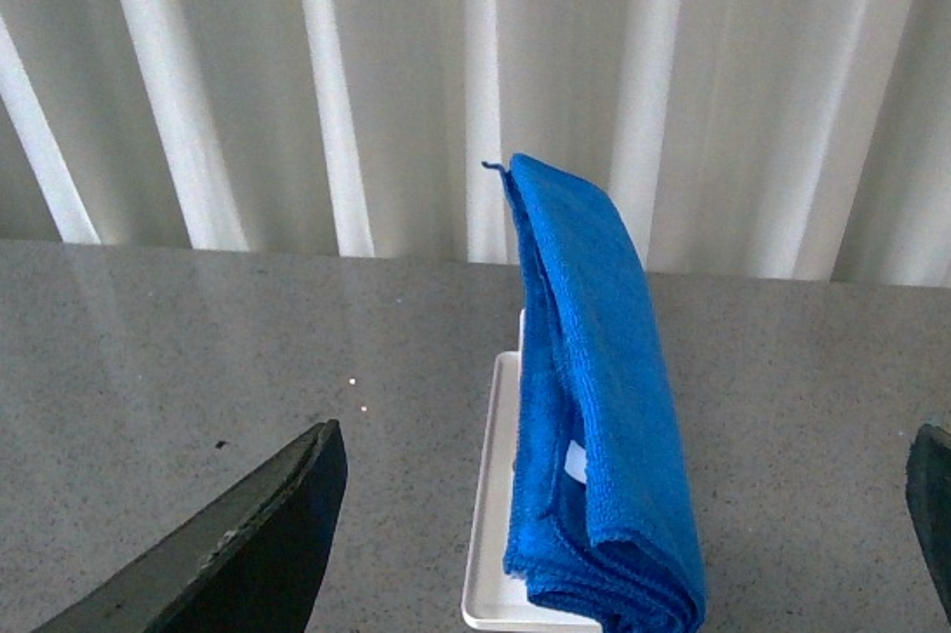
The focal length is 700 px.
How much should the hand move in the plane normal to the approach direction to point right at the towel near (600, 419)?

right by 0.4 inches, then down by 4.6 inches

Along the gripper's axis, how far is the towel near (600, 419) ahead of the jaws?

5.9 inches

